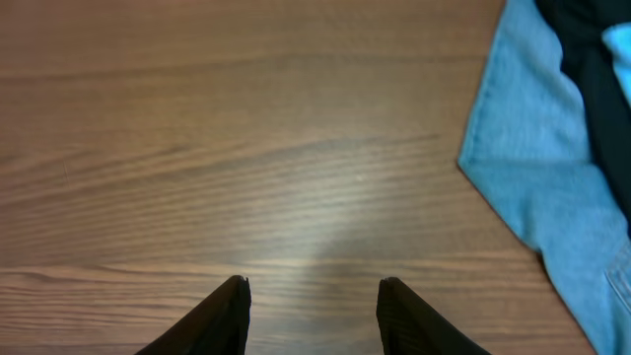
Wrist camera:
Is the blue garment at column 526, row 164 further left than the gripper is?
No
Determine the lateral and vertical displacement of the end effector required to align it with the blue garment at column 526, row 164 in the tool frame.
Right by 20.4 cm; down by 4.5 cm
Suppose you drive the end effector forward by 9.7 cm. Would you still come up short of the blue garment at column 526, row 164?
Yes
